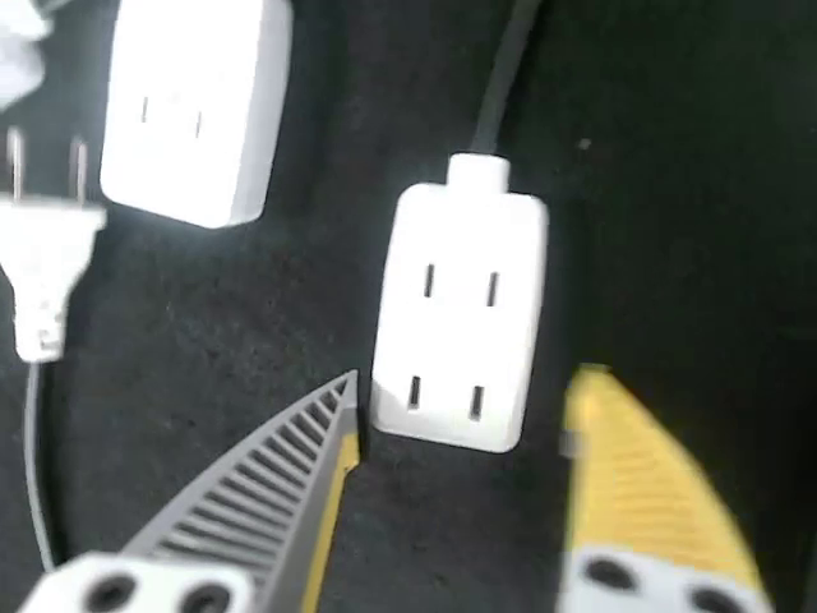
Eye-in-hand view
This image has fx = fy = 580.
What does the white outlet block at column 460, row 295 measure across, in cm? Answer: 3.1 centimeters
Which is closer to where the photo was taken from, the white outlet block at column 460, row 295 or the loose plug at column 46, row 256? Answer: the white outlet block
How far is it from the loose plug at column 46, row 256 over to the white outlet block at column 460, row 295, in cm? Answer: 9.5 centimeters
